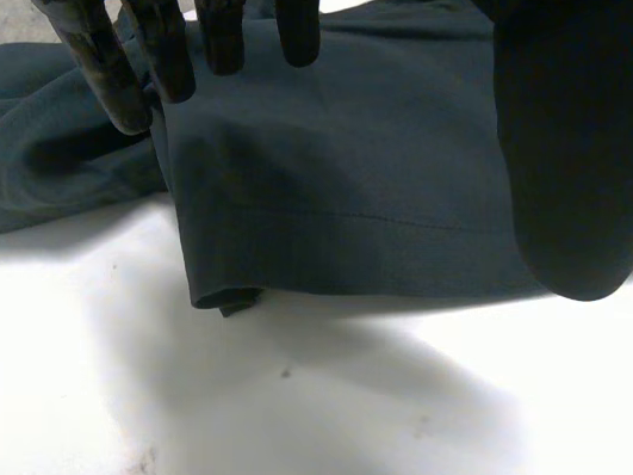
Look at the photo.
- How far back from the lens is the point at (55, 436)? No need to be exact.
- 16 centimetres.
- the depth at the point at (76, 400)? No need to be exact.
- 17 centimetres.
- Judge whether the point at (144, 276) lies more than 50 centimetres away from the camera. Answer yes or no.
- No.
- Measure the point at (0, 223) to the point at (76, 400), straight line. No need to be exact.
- 14 centimetres.
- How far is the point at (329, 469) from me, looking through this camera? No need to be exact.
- 14 centimetres.
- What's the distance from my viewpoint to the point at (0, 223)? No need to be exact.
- 25 centimetres.
